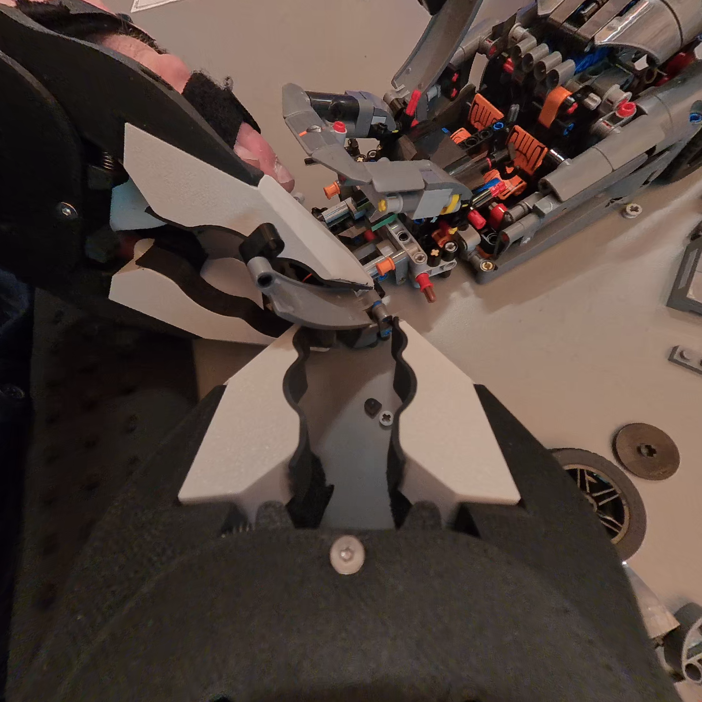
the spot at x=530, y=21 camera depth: 6in
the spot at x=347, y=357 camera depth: 7in
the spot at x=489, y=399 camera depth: 3in
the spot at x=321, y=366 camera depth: 7in
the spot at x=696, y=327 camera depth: 6in
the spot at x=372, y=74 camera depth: 10in
